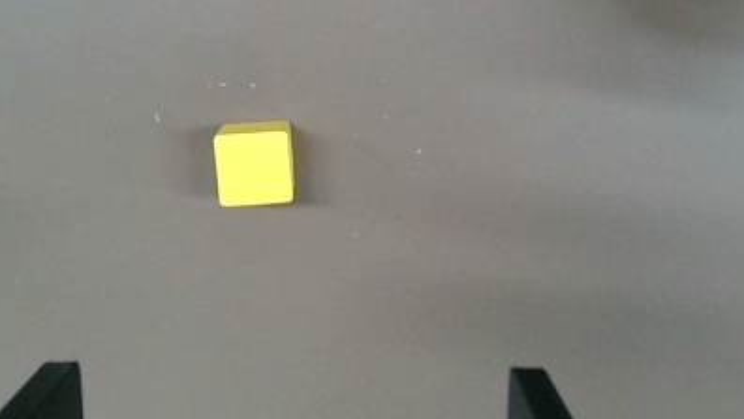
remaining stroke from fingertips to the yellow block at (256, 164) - 32.2 cm.
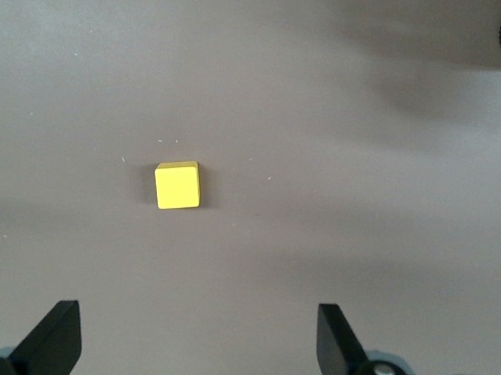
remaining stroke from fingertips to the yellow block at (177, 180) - 32.2 cm.
